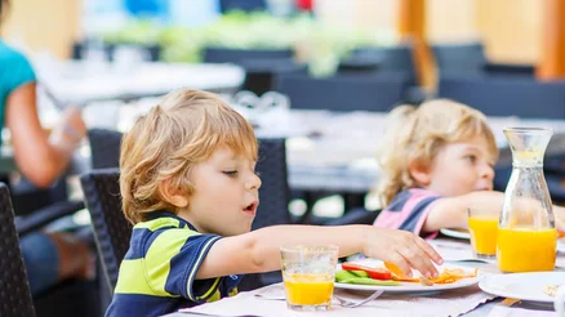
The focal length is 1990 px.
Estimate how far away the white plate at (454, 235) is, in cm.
349.0
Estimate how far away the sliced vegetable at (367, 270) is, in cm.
270.8
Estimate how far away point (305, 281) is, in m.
2.48
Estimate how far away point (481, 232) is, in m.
3.15
